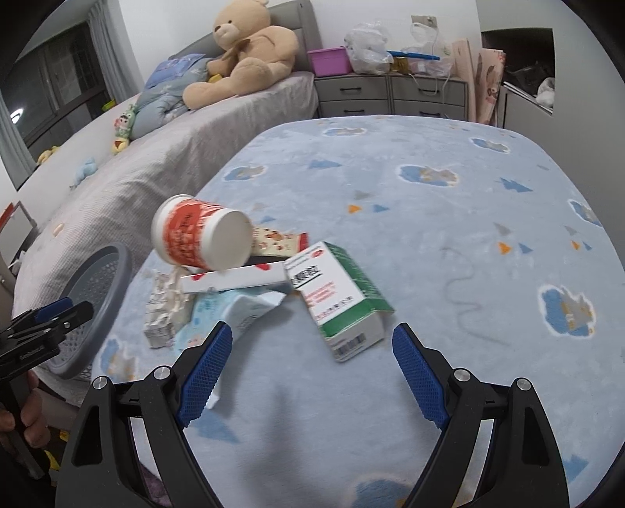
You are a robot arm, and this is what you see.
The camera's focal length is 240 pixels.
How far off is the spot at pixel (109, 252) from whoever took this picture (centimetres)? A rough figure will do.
~33 cm.
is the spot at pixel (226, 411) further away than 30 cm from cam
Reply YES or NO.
NO.
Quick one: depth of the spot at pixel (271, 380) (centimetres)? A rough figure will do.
~16 cm.
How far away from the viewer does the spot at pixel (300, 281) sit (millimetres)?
~178 mm.
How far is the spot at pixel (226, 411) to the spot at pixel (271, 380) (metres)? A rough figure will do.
~0.04 m.
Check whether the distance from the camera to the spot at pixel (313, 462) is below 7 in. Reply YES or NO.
YES.
